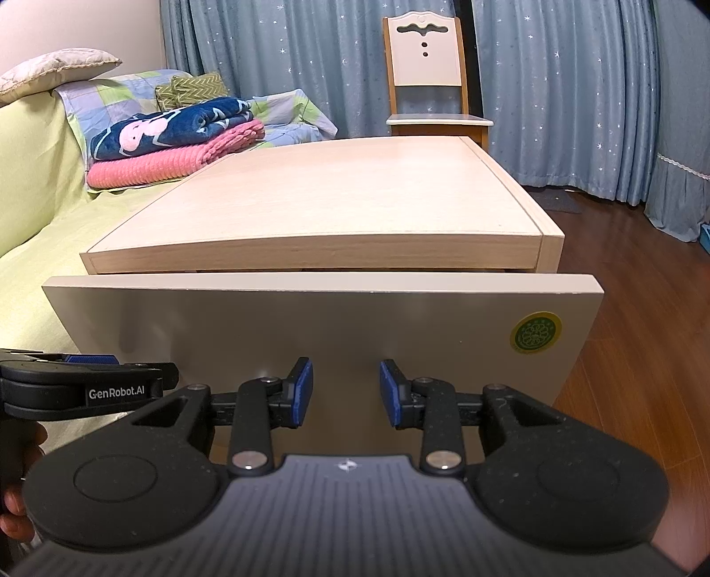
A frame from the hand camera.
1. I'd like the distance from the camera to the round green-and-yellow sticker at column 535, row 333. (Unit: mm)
133 mm
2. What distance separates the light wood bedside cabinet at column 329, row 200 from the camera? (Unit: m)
0.247 m
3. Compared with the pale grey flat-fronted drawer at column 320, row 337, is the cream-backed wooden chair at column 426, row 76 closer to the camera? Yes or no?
No
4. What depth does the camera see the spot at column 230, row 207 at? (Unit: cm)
26.5 cm
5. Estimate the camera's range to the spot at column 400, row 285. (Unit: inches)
5.3 in
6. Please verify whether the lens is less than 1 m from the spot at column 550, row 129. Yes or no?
No
